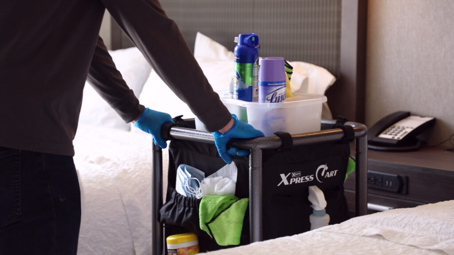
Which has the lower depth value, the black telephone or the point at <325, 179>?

the point at <325, 179>

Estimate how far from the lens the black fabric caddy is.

1.97 m

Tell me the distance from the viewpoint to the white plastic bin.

2.03 m

